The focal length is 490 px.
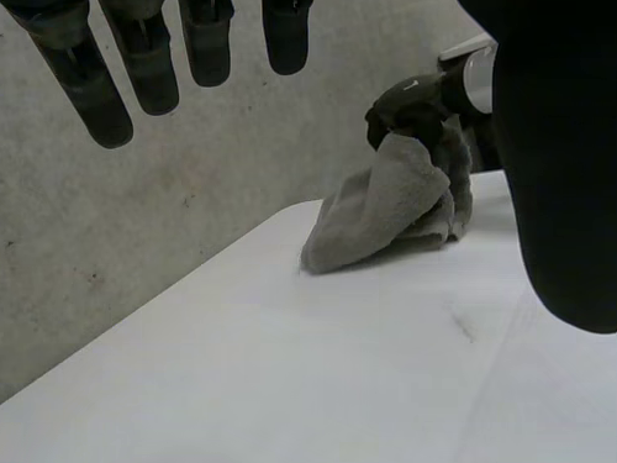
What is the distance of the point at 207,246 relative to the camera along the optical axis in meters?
0.85

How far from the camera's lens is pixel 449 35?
1.80m

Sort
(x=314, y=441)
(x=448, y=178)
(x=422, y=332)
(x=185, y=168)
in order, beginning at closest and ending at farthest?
(x=314, y=441) < (x=422, y=332) < (x=448, y=178) < (x=185, y=168)

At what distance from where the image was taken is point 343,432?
0.33 meters

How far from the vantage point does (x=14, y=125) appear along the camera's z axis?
0.61m

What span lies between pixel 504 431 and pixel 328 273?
33.1cm

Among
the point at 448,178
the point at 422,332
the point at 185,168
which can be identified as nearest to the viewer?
the point at 422,332

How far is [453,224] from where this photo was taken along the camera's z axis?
57.8 cm

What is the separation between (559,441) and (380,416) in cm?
11.3

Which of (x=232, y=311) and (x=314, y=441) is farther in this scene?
(x=232, y=311)

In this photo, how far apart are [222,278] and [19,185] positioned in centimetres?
29.5

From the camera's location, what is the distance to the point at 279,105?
102.2cm

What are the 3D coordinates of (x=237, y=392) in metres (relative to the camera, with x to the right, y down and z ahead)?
(-0.063, 0.141, 0.420)

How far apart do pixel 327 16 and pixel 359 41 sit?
0.14 meters

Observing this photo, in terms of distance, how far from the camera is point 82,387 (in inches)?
21.15

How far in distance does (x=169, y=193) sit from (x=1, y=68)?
11.14 inches

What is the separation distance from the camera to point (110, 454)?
1.294ft

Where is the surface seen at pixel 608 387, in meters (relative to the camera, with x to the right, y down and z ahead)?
(0.184, 0.095, 0.293)

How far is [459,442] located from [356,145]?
101.6 centimetres

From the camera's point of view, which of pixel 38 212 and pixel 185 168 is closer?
pixel 38 212

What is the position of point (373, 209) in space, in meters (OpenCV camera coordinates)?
(0.076, -0.026, 0.571)

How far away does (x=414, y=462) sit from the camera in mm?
289
